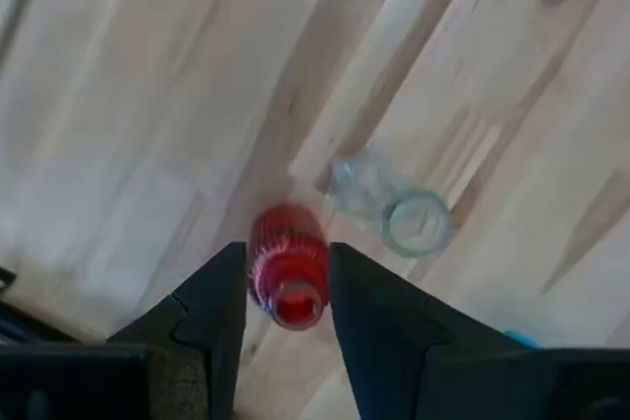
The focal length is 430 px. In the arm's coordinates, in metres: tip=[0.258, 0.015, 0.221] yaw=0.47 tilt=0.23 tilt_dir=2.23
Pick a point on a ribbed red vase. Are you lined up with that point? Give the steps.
Ribbed red vase: at (288, 247)
Where the gripper would land: (281, 176)
Offset right in the image ≈ 0.003 m
Offset up in the image ≈ -0.033 m
Image right, in the arm's axes = (cos(yaw), sin(yaw)) = (cos(0.47), sin(0.47)) = (0.892, 0.453)
Image up, in the arm's axes = (-sin(yaw), cos(yaw)) = (-0.453, 0.892)
Move = offset right × image right + offset up × image up = 0.003 × (0.892, 0.453) + (-0.033) × (-0.453, 0.892) = (0.018, -0.028) m
Target = tip + move = (0.258, 0.015) + (0.018, -0.028) = (0.276, -0.013) m
Length of the move = √(0.018² + (-0.028)²) = 0.033 m
Lined up (within 0.02 m)? 0.033 ≥ 0.02, so no
